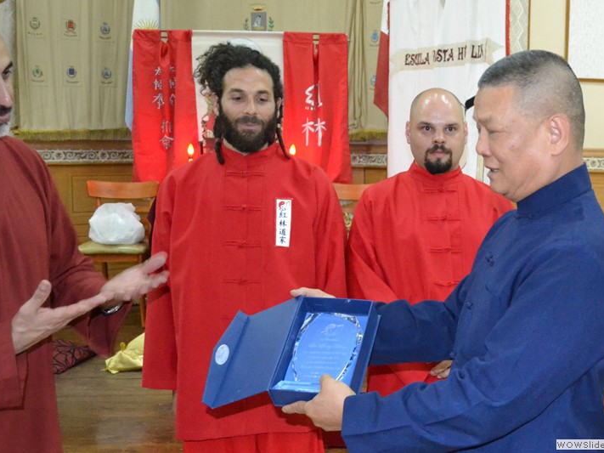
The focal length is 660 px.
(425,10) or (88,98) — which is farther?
(88,98)

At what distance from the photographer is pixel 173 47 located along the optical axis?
232 inches

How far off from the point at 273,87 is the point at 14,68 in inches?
186

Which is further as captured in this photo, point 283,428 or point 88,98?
point 88,98

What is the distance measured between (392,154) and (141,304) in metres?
2.62

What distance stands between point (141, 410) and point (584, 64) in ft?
13.3

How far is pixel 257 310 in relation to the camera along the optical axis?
2319 millimetres

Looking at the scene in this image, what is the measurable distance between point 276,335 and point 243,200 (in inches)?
31.9

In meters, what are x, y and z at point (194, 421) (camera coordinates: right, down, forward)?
(-0.37, 0.67, 2.27)

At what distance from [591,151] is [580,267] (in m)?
4.39

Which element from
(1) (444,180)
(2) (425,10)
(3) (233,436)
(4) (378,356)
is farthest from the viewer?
(2) (425,10)

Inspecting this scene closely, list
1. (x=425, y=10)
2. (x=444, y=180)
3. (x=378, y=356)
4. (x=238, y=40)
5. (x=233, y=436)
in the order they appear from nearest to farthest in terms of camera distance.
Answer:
(x=378, y=356) < (x=233, y=436) < (x=444, y=180) < (x=425, y=10) < (x=238, y=40)

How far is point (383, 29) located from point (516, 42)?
1.03m

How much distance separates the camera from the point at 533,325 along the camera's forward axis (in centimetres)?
126

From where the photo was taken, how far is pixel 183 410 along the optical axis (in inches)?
90.1

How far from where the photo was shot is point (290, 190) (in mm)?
2383

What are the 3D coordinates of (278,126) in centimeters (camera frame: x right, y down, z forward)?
(-9, -39, 255)

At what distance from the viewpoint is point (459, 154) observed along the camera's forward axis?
2787mm

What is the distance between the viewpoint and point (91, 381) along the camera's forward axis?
449cm

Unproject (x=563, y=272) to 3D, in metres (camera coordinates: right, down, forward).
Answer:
(0.50, 0.09, 1.27)

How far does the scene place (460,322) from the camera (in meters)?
1.62

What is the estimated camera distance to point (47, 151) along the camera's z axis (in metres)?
6.41

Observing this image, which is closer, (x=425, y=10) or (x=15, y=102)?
(x=425, y=10)
